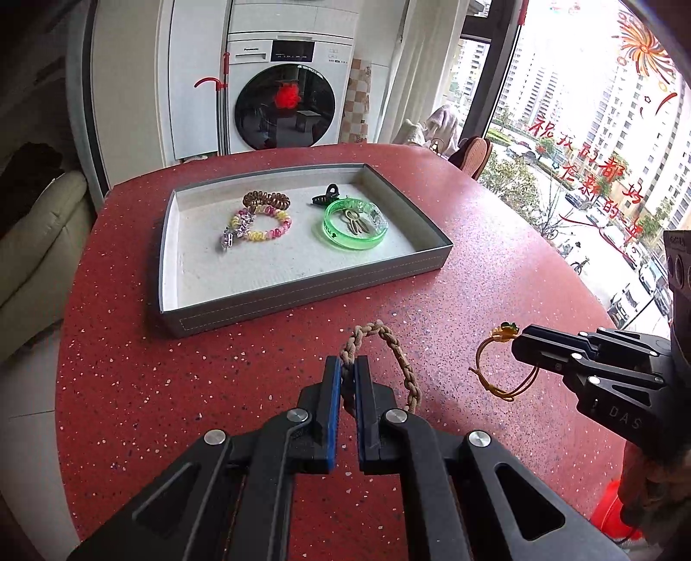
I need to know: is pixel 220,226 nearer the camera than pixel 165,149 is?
Yes.
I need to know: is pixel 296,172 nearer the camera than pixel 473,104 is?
Yes.
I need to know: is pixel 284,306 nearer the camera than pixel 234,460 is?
No.
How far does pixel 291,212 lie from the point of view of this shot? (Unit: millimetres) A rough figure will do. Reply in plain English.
Looks like 320 millimetres.
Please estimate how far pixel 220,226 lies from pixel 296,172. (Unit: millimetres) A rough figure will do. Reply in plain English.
I get 135 millimetres.
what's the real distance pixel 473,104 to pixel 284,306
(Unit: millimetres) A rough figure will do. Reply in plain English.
They're about 1317 millimetres apart.
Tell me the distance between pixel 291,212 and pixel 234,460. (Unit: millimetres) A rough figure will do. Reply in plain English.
roughly 303 millimetres
